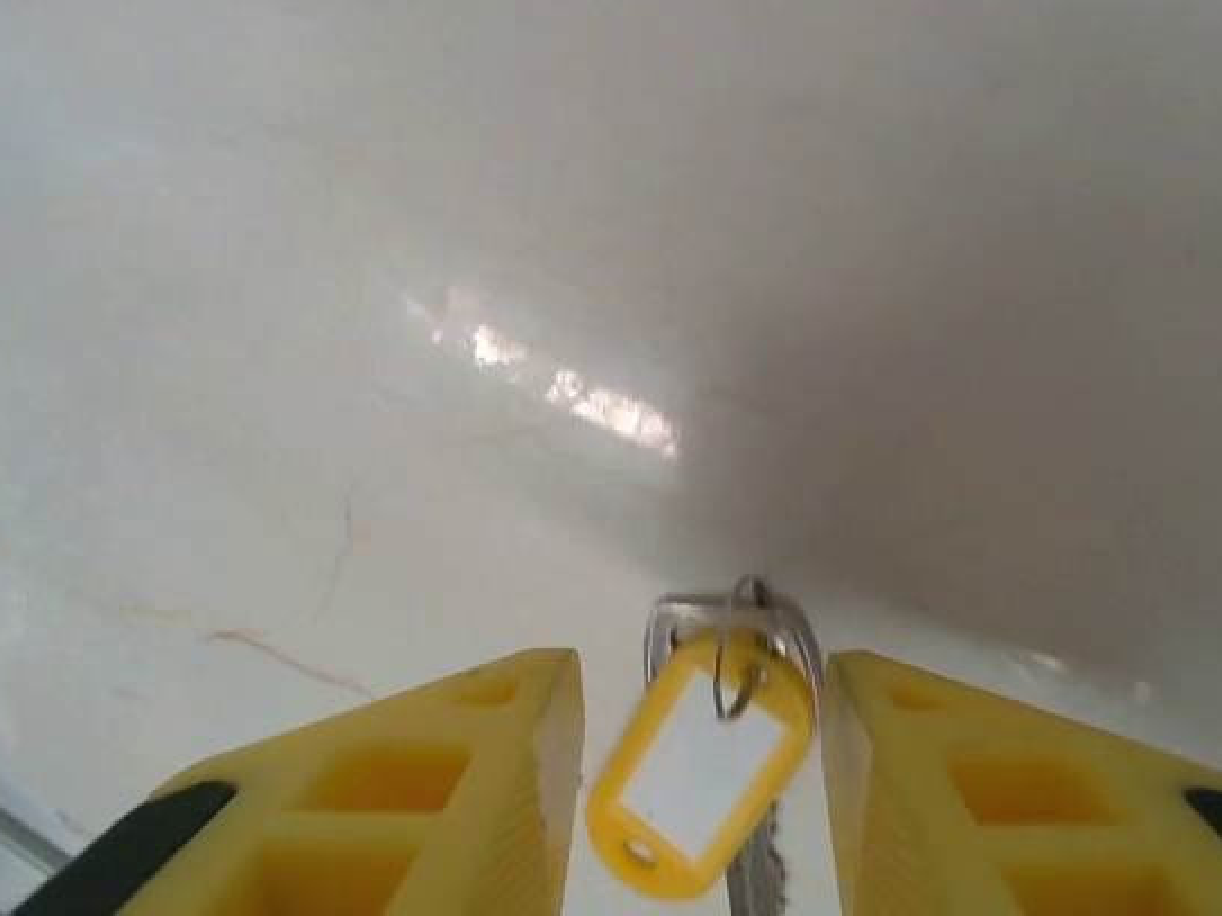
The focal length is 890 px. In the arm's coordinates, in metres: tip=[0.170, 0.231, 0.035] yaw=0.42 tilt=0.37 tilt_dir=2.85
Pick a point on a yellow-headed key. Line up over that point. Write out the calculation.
Yellow-headed key: at (687, 782)
Going straight down, the gripper lands at: (755, 590)
Gap right in the image: about -0.008 m
Gap up in the image: about -0.028 m
Image right, in the arm's axes = (cos(yaw), sin(yaw)) = (cos(0.42), sin(0.42)) = (0.913, 0.408)
Image up, in the arm's axes = (-sin(yaw), cos(yaw)) = (-0.408, 0.913)
Move = gap right * image right + gap up * image up = -0.008 * (0.913, 0.408) + (-0.028) * (-0.408, 0.913) = (0.004, -0.029) m
Goal = tip + move = (0.170, 0.231) + (0.004, -0.029) = (0.174, 0.202) m
Distance to move = sqrt(0.004^2 + (-0.029)^2) = 0.029 m
Lined up to begin with (within 0.02 m)? 0.029 >= 0.02, so no
